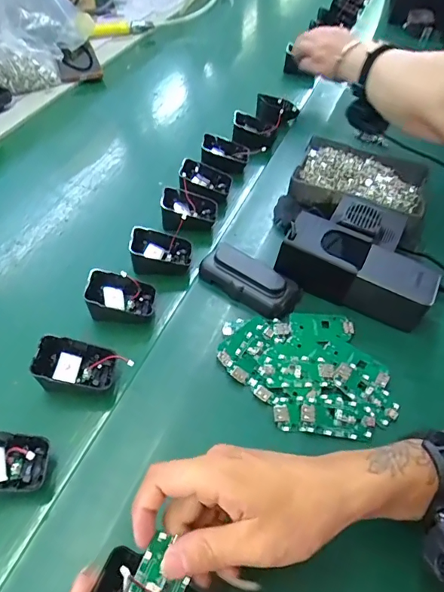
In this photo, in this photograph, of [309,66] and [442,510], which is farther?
[309,66]

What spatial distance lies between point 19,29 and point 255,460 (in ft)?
2.603

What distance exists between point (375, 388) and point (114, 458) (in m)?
0.238

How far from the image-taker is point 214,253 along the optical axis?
47.3cm

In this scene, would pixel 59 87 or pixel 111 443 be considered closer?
pixel 111 443

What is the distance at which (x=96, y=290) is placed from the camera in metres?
0.424

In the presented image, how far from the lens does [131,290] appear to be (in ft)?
1.460

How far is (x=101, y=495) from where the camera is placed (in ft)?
1.073

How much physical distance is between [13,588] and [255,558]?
176 millimetres

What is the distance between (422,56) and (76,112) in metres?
0.604

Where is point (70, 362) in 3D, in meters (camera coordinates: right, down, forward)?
(-0.138, 0.061, 0.387)

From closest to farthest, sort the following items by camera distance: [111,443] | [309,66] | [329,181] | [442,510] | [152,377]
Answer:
1. [442,510]
2. [111,443]
3. [152,377]
4. [329,181]
5. [309,66]

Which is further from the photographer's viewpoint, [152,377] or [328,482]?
[152,377]

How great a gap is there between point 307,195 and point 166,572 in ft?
1.403

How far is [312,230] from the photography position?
45.2cm

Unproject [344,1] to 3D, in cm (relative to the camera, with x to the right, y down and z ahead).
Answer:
(28.7, -69.2, 104.3)

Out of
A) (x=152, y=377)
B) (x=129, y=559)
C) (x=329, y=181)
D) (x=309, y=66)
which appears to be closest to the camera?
(x=129, y=559)

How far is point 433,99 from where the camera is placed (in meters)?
0.590

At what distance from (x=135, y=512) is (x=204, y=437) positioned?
4.84 inches

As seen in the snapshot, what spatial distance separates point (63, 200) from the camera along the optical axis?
1.878 ft

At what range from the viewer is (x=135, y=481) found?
1.099ft

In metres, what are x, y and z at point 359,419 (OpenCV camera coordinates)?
(0.119, 0.108, 0.377)

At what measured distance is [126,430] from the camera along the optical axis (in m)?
0.359
